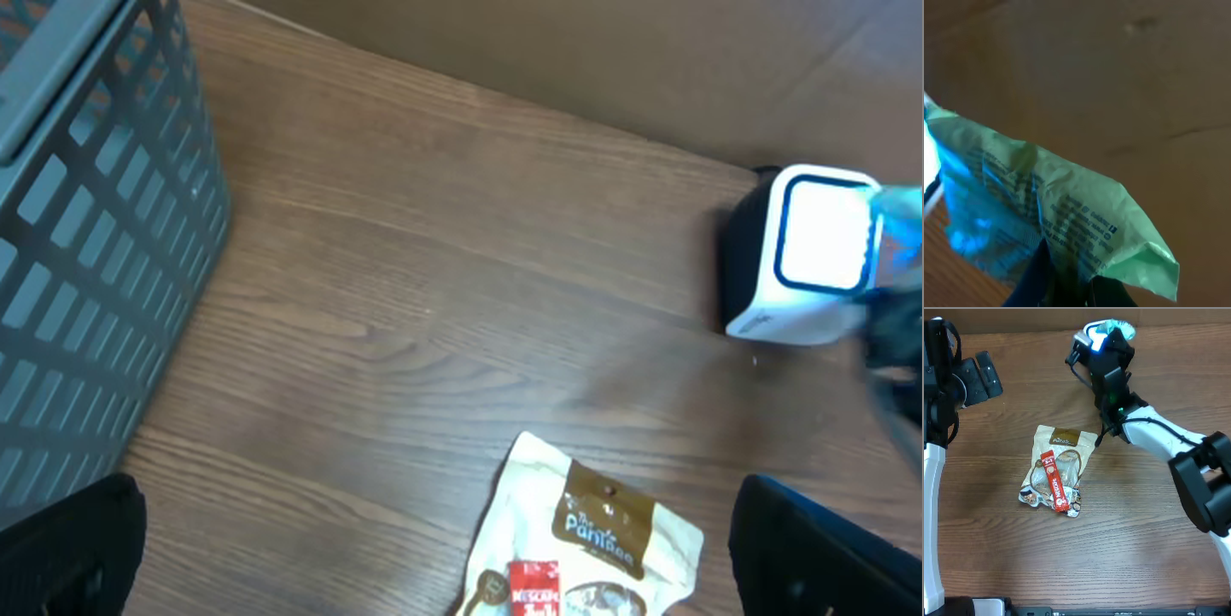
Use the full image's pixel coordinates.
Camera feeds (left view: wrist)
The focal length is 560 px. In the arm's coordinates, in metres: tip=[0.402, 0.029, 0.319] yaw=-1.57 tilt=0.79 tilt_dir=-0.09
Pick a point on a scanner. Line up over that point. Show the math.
Scanner: at (806, 258)
Where the gripper would land: (383, 499)
Error right in the image: about 0.301 m
Error up in the image: about 0.172 m
Image right, in the arm's axes = (cos(yaw), sin(yaw)) = (cos(-1.57), sin(-1.57)) = (0.001, -1.000)
Image up, in the arm's axes = (-sin(yaw), cos(yaw)) = (1.000, 0.001)
Move = error right * image right + error up * image up = 0.301 * (0.001, -1.000) + 0.172 * (1.000, 0.001) = (0.172, -0.301) m
New position = tip + move = (0.402, 0.029) + (0.172, -0.301) = (0.574, -0.272) m
Distance to move = sqrt(0.172^2 + (-0.301)^2) = 0.347 m
Lined up before moving (within 0.02 m)? 0.347 >= 0.02, so no
